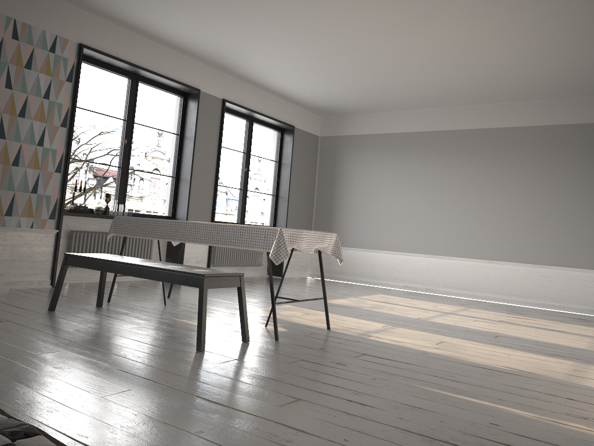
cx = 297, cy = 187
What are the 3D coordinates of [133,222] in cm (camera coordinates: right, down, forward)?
(-143, 30, 451)

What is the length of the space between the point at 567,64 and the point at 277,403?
5563 millimetres

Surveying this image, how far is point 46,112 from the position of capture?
530cm

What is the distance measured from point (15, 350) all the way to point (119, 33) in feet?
13.9

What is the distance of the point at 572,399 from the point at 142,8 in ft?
16.8

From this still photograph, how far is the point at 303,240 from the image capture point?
3.82m

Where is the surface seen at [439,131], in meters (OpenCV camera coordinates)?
(2.33, -0.92, 8.38)

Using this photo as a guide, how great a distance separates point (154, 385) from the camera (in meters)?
2.39

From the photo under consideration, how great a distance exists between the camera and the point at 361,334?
4.07 metres

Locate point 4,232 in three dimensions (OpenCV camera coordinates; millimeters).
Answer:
(-2828, 432, 4969)

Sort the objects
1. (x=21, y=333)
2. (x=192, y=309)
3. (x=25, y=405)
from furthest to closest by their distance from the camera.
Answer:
(x=192, y=309) → (x=21, y=333) → (x=25, y=405)

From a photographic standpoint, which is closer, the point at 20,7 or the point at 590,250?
the point at 20,7

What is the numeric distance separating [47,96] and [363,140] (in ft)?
17.7

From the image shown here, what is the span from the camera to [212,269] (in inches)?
141

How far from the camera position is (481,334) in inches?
178

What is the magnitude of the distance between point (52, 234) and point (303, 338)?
3124 mm

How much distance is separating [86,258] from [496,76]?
542 cm

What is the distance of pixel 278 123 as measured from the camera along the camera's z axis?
28.4 feet

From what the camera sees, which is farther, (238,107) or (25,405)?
(238,107)

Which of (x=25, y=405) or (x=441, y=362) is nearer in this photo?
(x=25, y=405)

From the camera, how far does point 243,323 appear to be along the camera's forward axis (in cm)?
344

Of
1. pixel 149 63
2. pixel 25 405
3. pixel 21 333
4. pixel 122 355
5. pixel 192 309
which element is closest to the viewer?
pixel 25 405

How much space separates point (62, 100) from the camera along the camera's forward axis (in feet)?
17.9
